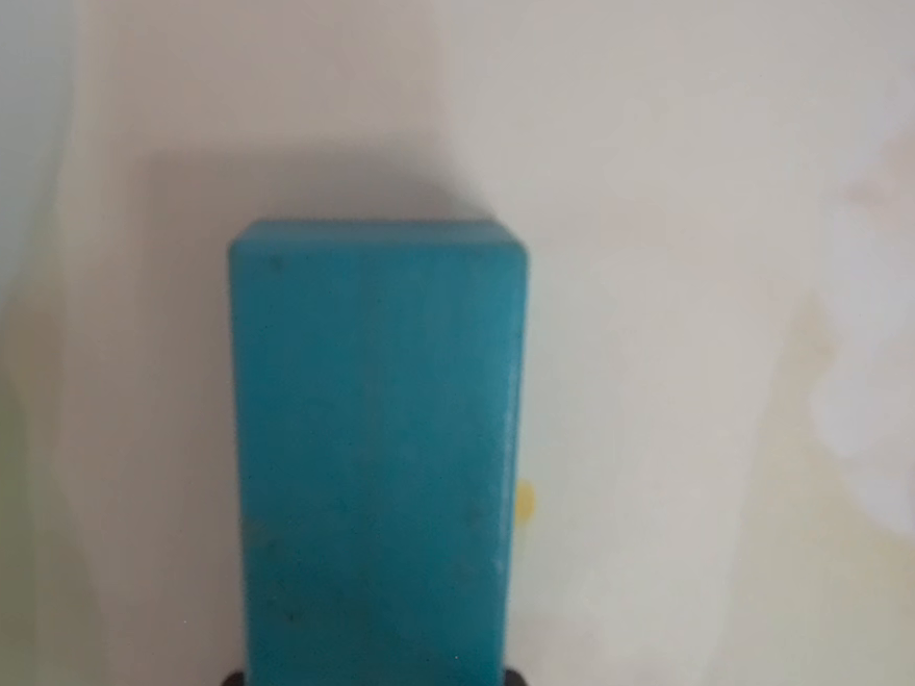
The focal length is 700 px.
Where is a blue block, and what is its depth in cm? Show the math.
Pixel: (376, 309)
Edge pixels: (246, 592), (506, 592)
Size in pixels = 506 - 246 = 260 px
Actual size: about 3.0 cm
Distance = focal length * actual size / size in pixels = 700 * 3.0 / 260 = 8.1 cm
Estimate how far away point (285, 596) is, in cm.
8.0
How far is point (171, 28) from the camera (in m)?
0.076
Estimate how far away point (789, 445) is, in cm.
8.9
